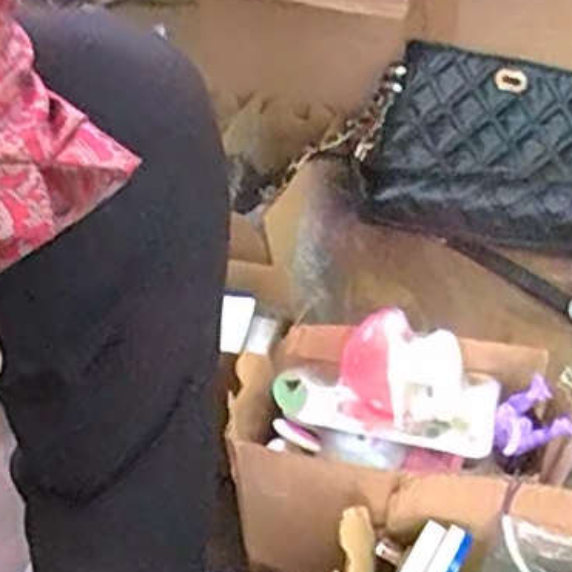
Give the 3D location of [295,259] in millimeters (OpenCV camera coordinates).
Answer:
(8, -23, 770)

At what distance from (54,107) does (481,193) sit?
0.486 meters

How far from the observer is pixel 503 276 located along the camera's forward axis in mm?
765

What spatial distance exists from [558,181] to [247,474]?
39.5 centimetres

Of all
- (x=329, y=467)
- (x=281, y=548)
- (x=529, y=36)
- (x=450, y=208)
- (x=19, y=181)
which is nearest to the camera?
(x=19, y=181)

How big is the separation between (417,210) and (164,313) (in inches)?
12.87

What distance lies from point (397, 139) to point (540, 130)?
12.7cm

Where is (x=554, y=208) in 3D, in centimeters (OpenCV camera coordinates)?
(23.2, -6.6, 73.8)

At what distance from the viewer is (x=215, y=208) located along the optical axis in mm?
433

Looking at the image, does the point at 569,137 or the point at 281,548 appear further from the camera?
the point at 569,137

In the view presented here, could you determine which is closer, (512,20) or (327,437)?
(327,437)

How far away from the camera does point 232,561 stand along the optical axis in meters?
0.614

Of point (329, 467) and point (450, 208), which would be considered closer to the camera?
point (329, 467)

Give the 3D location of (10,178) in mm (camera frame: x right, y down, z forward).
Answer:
(-90, -35, 286)

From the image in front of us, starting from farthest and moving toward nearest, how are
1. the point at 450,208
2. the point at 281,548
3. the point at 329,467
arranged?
the point at 450,208
the point at 281,548
the point at 329,467

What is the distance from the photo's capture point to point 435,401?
0.562 meters

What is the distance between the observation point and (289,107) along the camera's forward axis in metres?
0.862

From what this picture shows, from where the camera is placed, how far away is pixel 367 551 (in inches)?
20.23

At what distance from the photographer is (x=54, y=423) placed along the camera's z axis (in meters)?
0.478

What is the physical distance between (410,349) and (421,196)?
0.204 meters

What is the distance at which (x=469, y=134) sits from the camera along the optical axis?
0.765 m

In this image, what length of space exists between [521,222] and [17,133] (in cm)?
51.8

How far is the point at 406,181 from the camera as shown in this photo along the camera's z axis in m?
0.727
